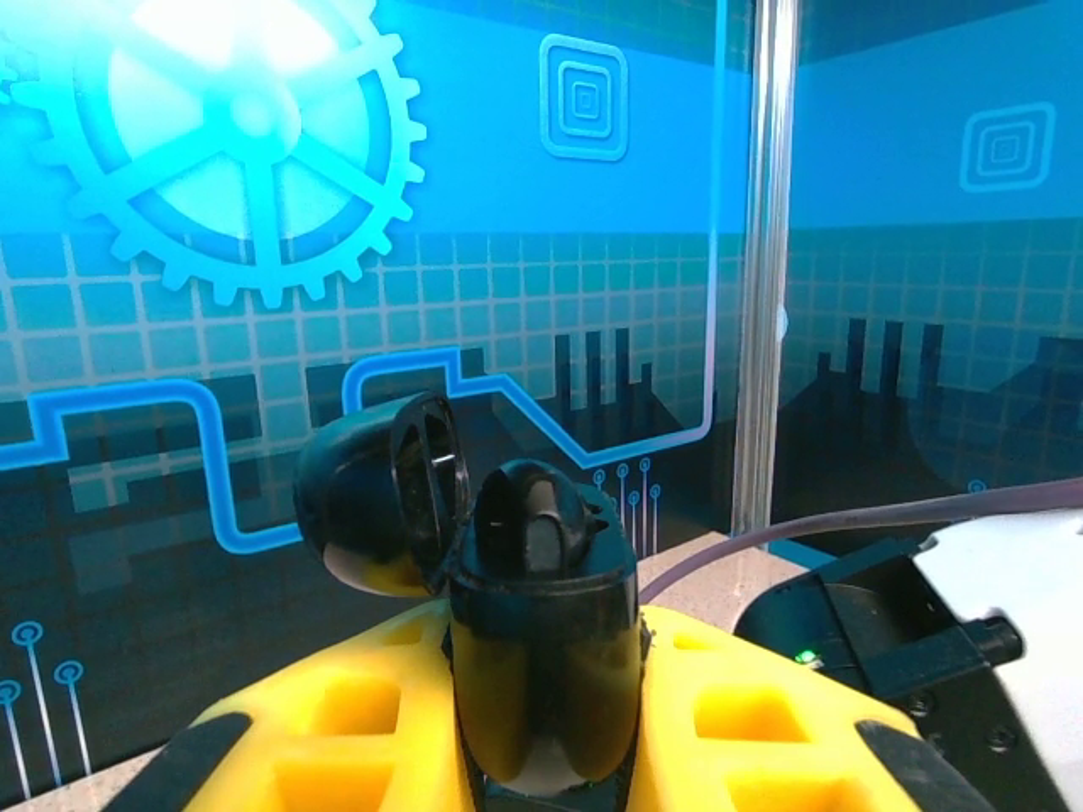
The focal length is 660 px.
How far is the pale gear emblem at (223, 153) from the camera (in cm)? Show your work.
Real size ~ 26.9 cm
Endpoints: (36, 153), (410, 153)
Size in pixels = 410 - 36 = 374 px
Depth = focal length * real size / size in pixels = 660 * 26.9 / 374 = 47.5 cm
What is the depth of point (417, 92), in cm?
57.7
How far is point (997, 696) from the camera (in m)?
0.138
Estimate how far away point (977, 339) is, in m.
0.680
